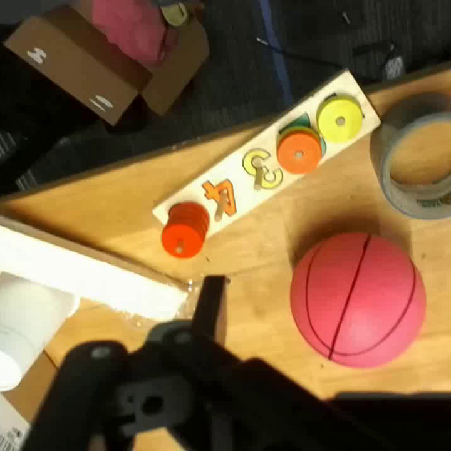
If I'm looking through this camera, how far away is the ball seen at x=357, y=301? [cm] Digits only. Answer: 36.3
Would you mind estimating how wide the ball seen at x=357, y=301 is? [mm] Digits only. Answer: 113
